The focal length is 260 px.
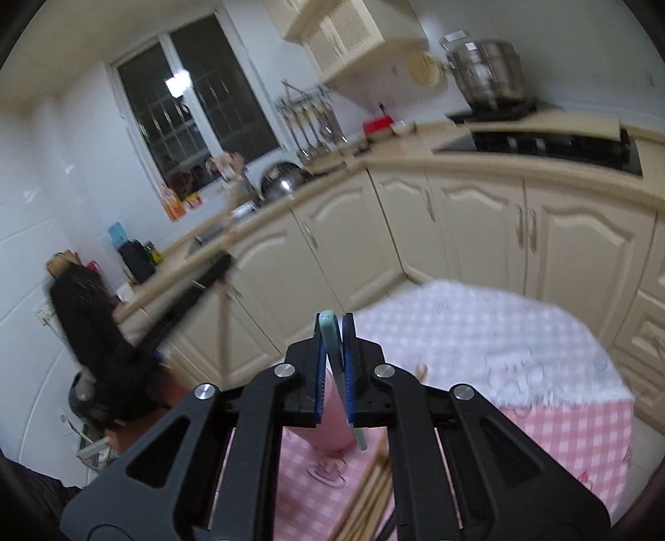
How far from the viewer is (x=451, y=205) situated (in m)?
0.863

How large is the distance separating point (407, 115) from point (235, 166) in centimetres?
114.9

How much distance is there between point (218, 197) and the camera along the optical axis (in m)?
1.514

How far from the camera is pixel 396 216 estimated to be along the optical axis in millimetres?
1258

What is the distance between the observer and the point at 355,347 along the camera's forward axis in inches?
3.78

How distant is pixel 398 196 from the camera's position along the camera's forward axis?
1.136 metres

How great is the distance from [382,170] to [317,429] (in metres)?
1.094

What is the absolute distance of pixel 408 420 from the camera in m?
0.057

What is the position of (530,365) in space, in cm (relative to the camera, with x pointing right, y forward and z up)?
(24.5, 22.9, -13.6)

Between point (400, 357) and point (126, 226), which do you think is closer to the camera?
point (400, 357)

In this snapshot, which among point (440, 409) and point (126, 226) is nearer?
point (440, 409)

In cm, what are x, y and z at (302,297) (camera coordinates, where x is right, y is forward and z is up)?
(-16.3, 129.3, -21.0)

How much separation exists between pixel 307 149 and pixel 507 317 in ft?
5.299

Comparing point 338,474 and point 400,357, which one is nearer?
point 338,474

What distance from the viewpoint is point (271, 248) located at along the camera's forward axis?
1.146 m

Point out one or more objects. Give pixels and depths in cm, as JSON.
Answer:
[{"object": "pink cup", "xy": [328, 416], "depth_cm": 22.4}, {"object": "light blue utensil handle", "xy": [333, 350], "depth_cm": 10.2}, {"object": "pink checked tablecloth", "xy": [520, 375], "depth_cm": 22.9}]

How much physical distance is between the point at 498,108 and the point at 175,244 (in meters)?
1.815

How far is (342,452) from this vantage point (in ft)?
0.823
